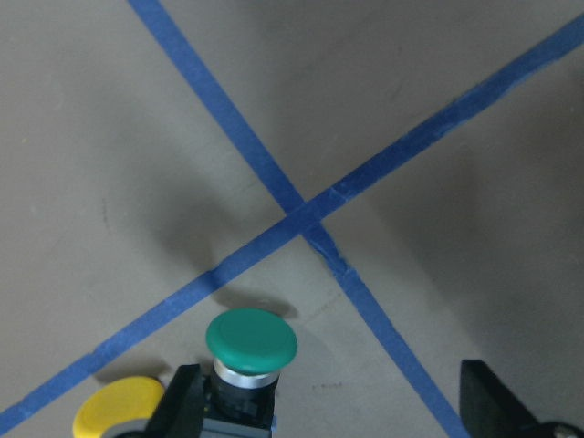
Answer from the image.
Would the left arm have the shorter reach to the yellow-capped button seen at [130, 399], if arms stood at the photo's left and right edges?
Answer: Yes.
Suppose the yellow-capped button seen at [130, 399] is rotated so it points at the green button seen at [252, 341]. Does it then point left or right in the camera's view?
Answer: Right.
